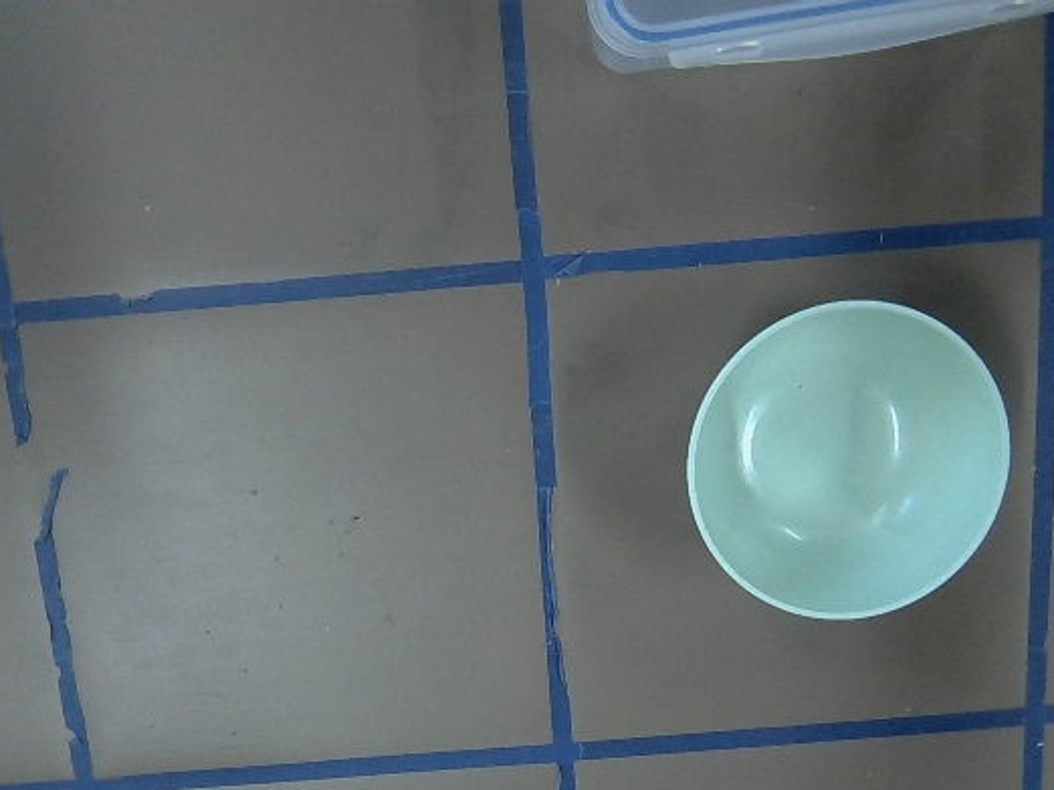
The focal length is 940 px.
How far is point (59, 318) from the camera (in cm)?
43.7
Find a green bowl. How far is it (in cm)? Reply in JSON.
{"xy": [849, 459], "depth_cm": 44.1}
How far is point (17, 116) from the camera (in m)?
0.420
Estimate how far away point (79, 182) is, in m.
0.425
